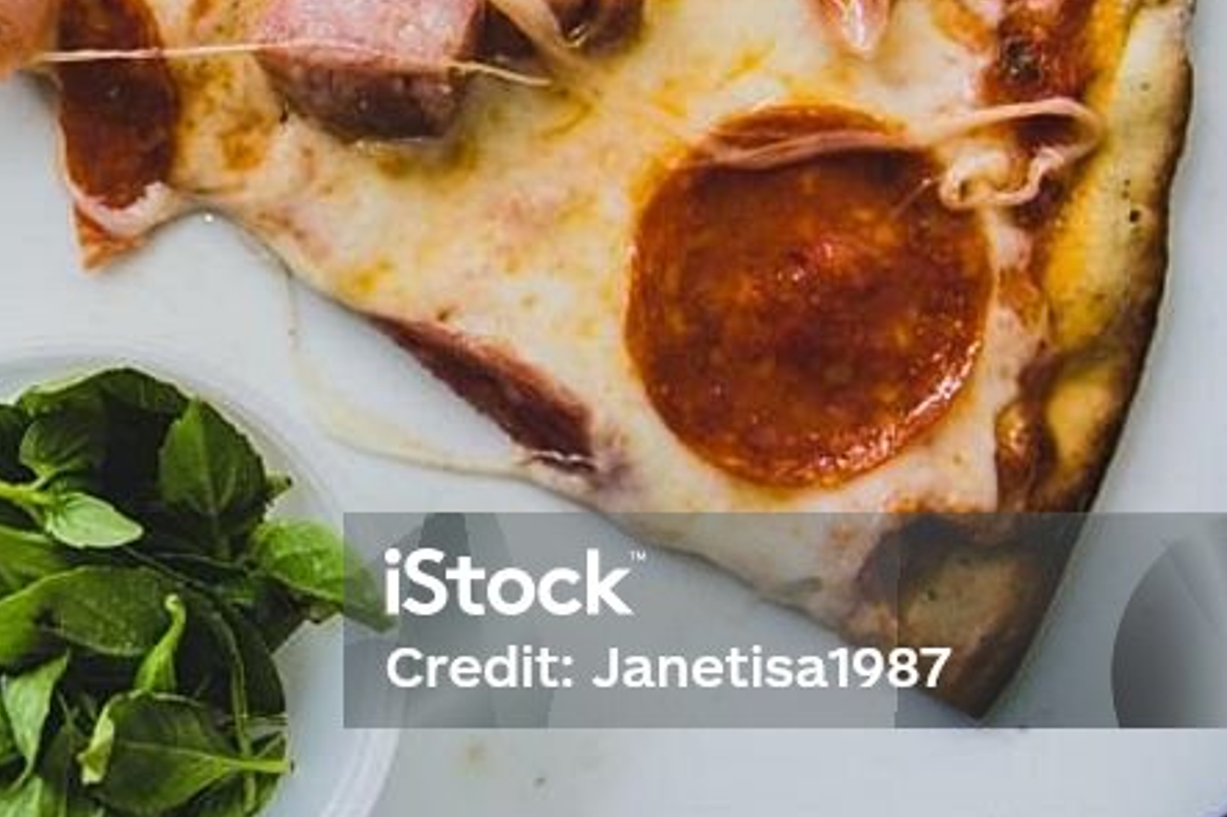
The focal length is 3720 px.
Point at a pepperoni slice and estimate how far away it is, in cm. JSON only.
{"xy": [804, 300], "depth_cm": 38.2}
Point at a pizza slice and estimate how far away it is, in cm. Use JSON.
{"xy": [638, 81], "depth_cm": 38.2}
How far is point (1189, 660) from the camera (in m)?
0.386
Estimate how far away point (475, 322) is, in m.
0.383
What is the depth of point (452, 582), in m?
0.386
